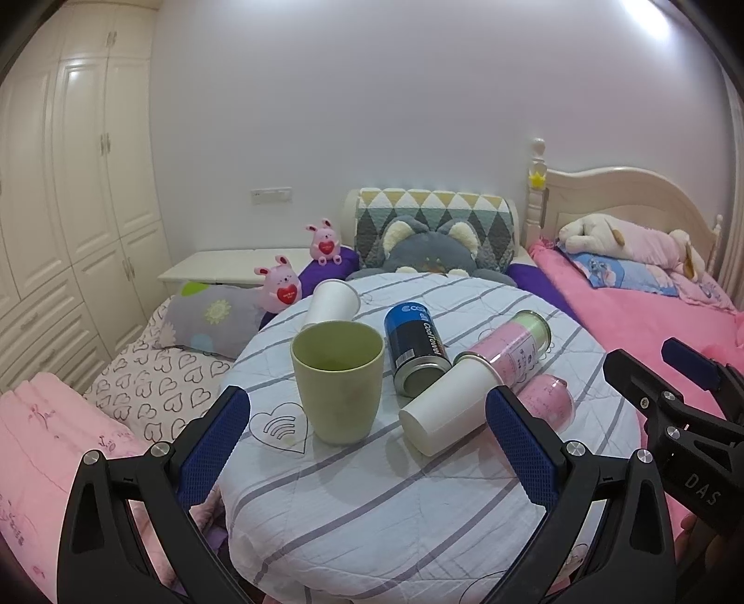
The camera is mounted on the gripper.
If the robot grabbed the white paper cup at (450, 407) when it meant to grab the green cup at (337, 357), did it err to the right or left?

Right.

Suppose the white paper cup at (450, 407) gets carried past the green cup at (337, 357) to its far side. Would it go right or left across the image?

Left.

